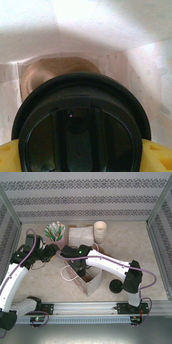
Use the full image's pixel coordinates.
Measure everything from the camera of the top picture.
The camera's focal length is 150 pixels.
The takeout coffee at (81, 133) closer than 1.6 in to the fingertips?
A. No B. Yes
B
